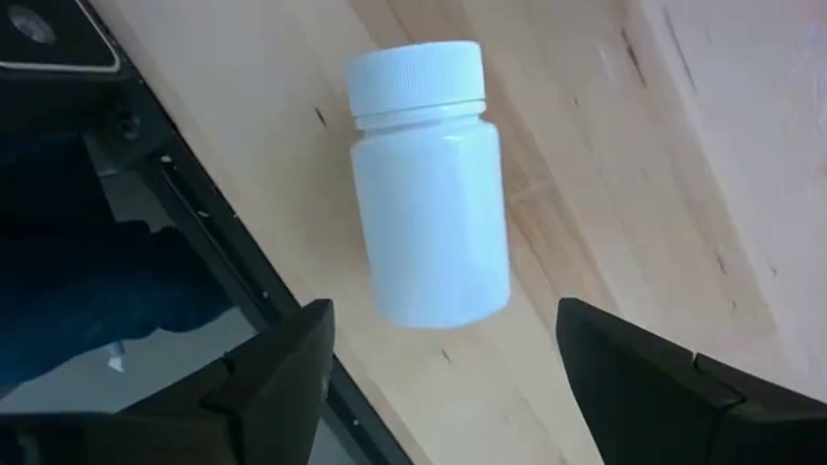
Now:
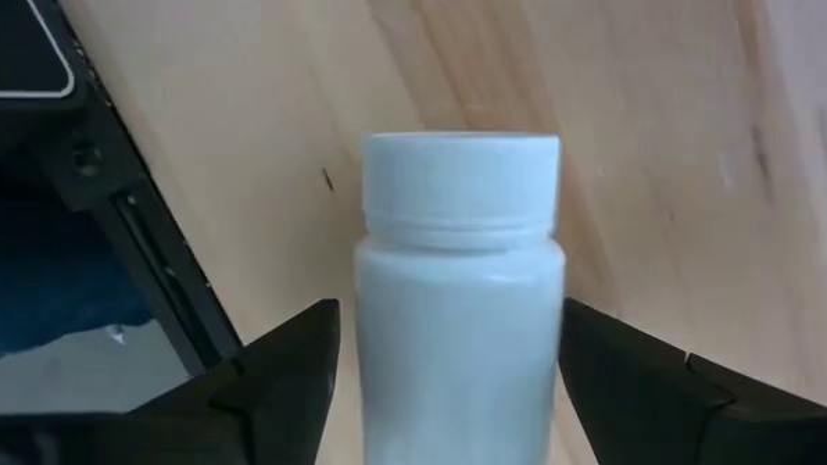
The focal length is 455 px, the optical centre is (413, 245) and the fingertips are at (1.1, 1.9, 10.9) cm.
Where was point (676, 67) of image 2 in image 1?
out of view
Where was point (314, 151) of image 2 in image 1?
[306, 95]
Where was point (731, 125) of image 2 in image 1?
[602, 26]
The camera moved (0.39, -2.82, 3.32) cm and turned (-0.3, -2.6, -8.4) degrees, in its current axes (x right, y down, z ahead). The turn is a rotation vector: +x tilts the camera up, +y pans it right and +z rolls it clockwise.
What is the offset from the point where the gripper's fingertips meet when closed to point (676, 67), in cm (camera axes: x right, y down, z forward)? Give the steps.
Match in image 1: out of view, so can't triangulate
Estimated depth ≈ 9.1 cm
Right of the camera = (x − centre x) × depth / focal length = (676 − 413) × 9.1 / 455 = 5.3 cm
Down from the camera = (y − centre y) × depth / focal length = (67 − 245) × 9.1 / 455 = -3.6 cm
Offset = (right, down, depth) − fingertips = (5.3, -3.6, 9.1) − (1.1, 1.9, 10.9) = (4.2, -5.5, -1.8) cm
Between the fingers? no
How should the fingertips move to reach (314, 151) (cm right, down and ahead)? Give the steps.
Match in image 1: (306, 95)
Lens distortion: small
With the camera's turn undone = (306, 95) rotated by (0.3, 2.6, 8.4) degrees = (350, 81)
Parallax in y = 81 − 151 = -70 px
Pixels from centre = 81 − 245 = -164 px
Depth = (focal length × move down − pixels from centre × move ahead) / parallax = (455 × (-2.82) − (-164) × 3.32) / (-70) = (-1283.1 − (-544.48)) / (-70) = -738.62 / (-70) = 10.6 cm
Right of the camera = (x − centre x) × depth / focal length = (314 − 413) × 10.6 / 455 = -2.3 cm
Down from the camera = (y − centre y) × depth / focal length = (151 − 245) × 10.6 / 455 = -2.2 cm
Offset = (right, down, depth) − fingertips = (-2.3, -2.2, 10.6) − (1.1, 1.9, 10.9) = (-3.4, -4.1, -0.3) cm
Between the fingers? no
